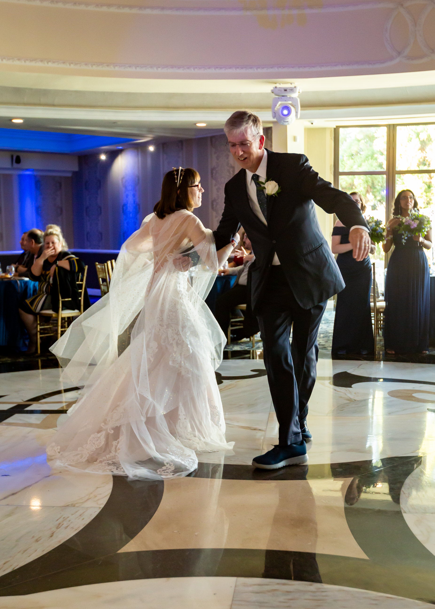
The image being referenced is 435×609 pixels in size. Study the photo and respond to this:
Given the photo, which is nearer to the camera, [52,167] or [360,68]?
[360,68]

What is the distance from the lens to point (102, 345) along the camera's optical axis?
10.5 feet

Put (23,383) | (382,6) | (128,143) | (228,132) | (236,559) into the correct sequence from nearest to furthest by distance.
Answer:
(236,559) < (228,132) < (23,383) < (382,6) < (128,143)

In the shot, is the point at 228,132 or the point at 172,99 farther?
the point at 172,99

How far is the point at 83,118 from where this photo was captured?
27.7 feet

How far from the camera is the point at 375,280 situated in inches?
246

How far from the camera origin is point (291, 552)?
2.01 m

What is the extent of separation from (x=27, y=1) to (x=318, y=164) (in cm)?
565

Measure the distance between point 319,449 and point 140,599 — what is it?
1574 mm

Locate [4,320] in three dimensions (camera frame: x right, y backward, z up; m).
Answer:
(-2.39, -6.44, -0.18)

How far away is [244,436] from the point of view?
3350mm

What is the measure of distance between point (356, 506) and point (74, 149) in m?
12.6

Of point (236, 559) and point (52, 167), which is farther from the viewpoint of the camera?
point (52, 167)

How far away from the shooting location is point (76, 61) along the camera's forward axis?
19.7ft

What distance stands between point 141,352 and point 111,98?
20.5 ft

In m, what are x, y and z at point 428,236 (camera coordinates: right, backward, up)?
(2.28, -6.20, 0.73)

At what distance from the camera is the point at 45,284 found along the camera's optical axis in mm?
6426

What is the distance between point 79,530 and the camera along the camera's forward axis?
221 centimetres

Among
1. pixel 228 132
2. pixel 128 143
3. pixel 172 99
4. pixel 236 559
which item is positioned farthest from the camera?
pixel 128 143

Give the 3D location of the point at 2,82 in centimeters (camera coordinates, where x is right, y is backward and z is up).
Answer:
(-244, -650, 252)

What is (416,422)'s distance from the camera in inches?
140

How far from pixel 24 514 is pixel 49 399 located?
2101 millimetres

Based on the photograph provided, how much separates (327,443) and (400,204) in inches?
148
